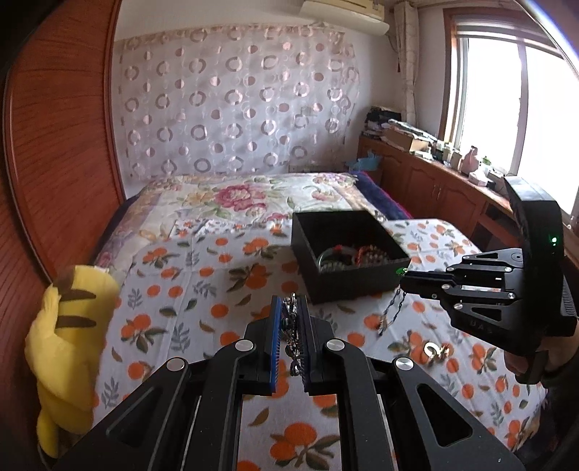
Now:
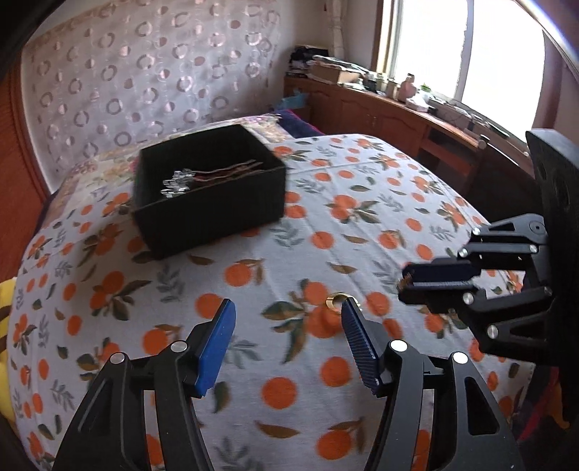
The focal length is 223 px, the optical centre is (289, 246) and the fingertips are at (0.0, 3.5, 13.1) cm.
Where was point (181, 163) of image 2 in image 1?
[324, 233]
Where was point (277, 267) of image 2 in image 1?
[394, 321]
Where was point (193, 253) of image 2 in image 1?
[341, 304]
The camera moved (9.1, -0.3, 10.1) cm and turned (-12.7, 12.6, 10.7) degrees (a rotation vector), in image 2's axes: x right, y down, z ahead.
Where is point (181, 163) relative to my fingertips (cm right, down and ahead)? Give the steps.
Match in image 1: (324, 233)
Lens distortion: too large to triangulate
Estimated depth ~ 22.5 cm
Right of the camera ~ -12.5 cm
Down from the camera ~ -9.6 cm
From the fingertips = (right, down, depth) - fingertips = (-12.5, -9.6, 22.5) - (0.0, 3.5, 13.1) = (-12.5, -13.1, 9.4) cm
If I closed now, would that point be between the fingertips? no
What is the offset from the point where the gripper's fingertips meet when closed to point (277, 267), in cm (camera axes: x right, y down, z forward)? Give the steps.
Match in image 1: (394, 321)
Lens distortion: too large to triangulate
Estimated depth ~ 17.3 cm
Right of the camera = (x - centre x) * depth / focal length = (277 - 289) * 17.3 / 223 = -0.9 cm
Down from the camera = (y - centre y) * depth / focal length = (267 - 246) * 17.3 / 223 = 1.6 cm
From the fingertips = (right, down, depth) - fingertips = (-0.9, 1.6, 17.3) - (0.0, 3.5, 13.1) = (-0.9, -1.9, 4.2) cm
If I closed now, would that point be between the fingertips? no
